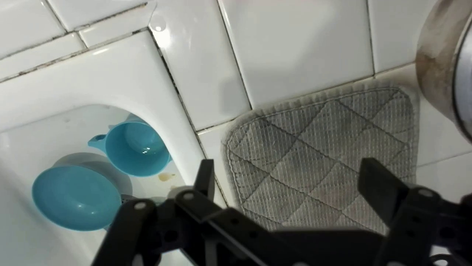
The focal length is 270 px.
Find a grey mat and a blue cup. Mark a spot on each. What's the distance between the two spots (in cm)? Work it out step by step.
Grey mat: pixel (317, 147), depth: about 25.1 cm
Blue cup: pixel (138, 147), depth: about 44.9 cm
Gap across the image: about 23.8 cm
Depth gap = 44.9 - 25.1 = 19.8 cm
Distance = sqrt(gap across the image^2 + depth gap^2) = sqrt(23.8^2 + 19.8^2) = 31.0 cm
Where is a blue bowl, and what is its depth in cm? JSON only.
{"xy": [75, 197], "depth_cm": 48.7}
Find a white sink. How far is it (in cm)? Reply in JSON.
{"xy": [110, 77], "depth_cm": 22.5}
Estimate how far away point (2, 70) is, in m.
0.218
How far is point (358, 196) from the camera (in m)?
0.278
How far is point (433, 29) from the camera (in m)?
0.205
